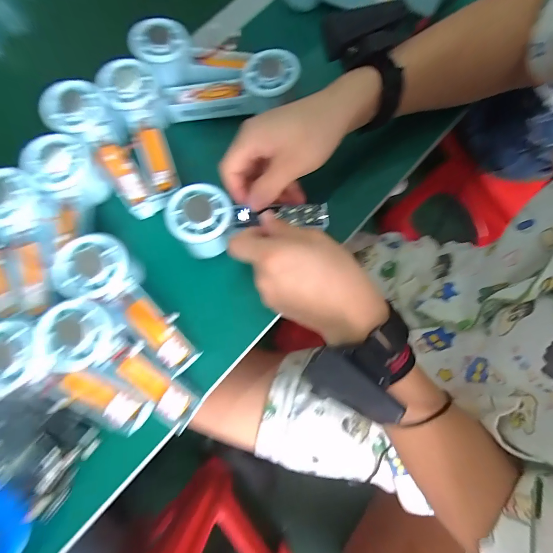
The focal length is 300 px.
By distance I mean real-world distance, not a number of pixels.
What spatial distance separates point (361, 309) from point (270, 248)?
8.9cm

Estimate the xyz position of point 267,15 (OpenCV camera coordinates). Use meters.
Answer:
(-0.013, -0.361, 0.421)

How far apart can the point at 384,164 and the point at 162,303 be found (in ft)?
0.978

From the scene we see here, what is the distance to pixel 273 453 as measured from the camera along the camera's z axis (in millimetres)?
430

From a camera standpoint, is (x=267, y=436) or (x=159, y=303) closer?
(x=159, y=303)

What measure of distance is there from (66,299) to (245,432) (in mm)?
302

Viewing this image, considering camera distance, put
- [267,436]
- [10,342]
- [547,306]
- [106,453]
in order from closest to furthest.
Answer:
[547,306], [10,342], [106,453], [267,436]

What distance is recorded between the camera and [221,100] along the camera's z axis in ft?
1.123

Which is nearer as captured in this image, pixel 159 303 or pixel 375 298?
pixel 375 298

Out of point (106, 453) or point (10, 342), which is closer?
point (10, 342)

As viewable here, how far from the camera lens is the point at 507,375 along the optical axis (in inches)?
9.79

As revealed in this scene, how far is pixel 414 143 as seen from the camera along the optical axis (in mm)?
356

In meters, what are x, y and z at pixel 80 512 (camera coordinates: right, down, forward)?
(-0.178, 0.214, 0.276)

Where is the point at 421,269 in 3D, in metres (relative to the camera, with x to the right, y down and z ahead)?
(0.213, -0.010, 0.448)

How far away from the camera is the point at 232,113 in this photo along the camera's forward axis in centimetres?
35.7

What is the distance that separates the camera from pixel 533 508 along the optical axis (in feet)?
0.711

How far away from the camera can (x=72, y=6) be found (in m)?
0.594

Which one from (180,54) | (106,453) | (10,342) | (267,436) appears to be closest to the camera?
(10,342)

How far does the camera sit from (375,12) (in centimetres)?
25.9

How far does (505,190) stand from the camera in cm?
75.9

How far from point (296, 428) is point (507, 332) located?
0.917 ft

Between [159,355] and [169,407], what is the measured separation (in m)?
0.046

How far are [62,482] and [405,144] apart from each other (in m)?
0.484
